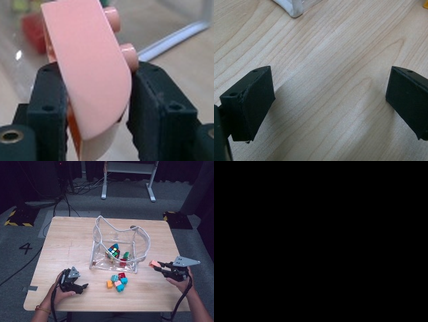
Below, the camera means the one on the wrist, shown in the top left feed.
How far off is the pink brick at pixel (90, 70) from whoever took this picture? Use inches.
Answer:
3.7 in
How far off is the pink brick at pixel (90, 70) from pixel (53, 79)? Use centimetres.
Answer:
1.2 cm
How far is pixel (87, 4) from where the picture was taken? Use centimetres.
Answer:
10.6 cm
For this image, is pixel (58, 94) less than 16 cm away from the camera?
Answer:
yes
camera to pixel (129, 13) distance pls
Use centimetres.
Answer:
32.0 cm
